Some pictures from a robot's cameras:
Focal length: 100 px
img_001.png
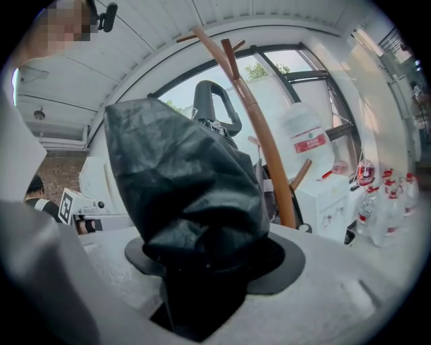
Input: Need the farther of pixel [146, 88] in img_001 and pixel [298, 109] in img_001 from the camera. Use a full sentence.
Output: From the camera's viewpoint, the farther of pixel [146, 88] in img_001 and pixel [298, 109] in img_001 is pixel [146, 88] in img_001.
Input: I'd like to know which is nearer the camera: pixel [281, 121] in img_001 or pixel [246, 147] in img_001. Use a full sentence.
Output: Of pixel [281, 121] in img_001 and pixel [246, 147] in img_001, the one in front from the camera's view is pixel [281, 121] in img_001.
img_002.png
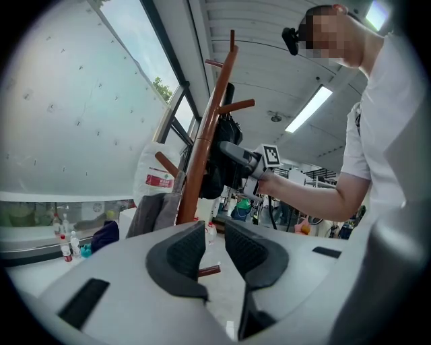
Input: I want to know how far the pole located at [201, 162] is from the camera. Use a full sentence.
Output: Measured from the camera, the pole located at [201, 162] is 18.1cm away.
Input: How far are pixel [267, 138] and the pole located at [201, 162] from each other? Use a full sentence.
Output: The real-world distance between pixel [267, 138] and the pole located at [201, 162] is approximately 315.1cm.
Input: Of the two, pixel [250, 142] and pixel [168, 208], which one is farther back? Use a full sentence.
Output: Checking pixel [250, 142] against pixel [168, 208], the farther from the camera turns out to be pixel [250, 142].
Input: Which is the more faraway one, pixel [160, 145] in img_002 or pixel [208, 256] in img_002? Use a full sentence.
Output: Between pixel [160, 145] in img_002 and pixel [208, 256] in img_002, the object deeper in the scene is pixel [208, 256] in img_002.
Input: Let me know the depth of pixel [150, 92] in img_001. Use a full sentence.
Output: The depth of pixel [150, 92] in img_001 is 114.5cm.
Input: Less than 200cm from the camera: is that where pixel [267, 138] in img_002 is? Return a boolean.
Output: false
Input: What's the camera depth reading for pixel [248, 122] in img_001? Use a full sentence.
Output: From the lens, pixel [248, 122] in img_001 is about 98.9cm away.
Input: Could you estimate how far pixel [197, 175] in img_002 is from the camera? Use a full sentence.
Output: The camera sees pixel [197, 175] in img_002 at a depth of 17.7cm.
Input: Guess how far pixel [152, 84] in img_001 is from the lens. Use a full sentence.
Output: The camera sees pixel [152, 84] in img_001 at a depth of 102.4cm.
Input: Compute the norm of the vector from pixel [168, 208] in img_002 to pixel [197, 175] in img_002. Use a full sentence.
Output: Measured point to point, pixel [168, 208] in img_002 and pixel [197, 175] in img_002 are 7.3cm apart.
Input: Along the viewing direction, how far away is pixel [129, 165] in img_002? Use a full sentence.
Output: Pixel [129, 165] in img_002 has a depth from the camera of 81.8cm.
